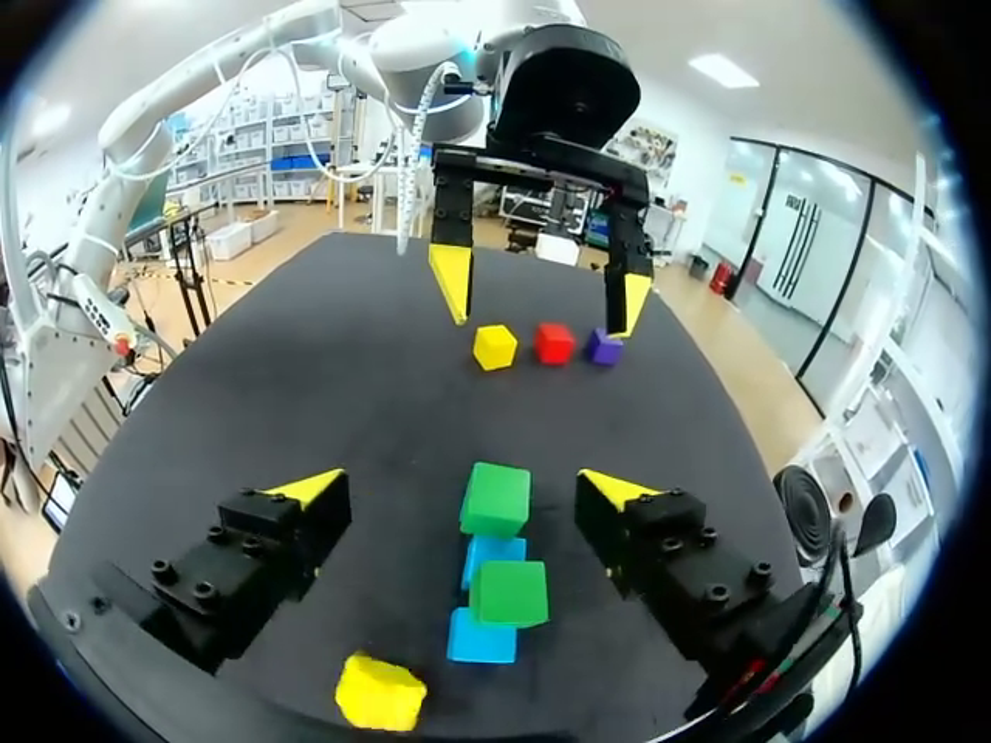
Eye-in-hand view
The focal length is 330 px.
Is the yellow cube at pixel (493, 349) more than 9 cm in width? No
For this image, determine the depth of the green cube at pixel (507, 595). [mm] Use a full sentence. In camera coordinates, the green cube at pixel (507, 595) has a depth of 111 mm.
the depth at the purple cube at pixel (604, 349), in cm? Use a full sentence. The purple cube at pixel (604, 349) sits 34.6 cm from the camera.
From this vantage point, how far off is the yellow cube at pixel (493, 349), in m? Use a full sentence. The yellow cube at pixel (493, 349) lies at roughly 0.308 m from the camera.
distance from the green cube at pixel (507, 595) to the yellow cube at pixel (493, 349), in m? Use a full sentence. Measured in 3D, the distance from the green cube at pixel (507, 595) to the yellow cube at pixel (493, 349) is 0.225 m.
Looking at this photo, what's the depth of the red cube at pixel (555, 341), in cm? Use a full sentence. In this image, the depth of the red cube at pixel (555, 341) is roughly 33.0 cm.
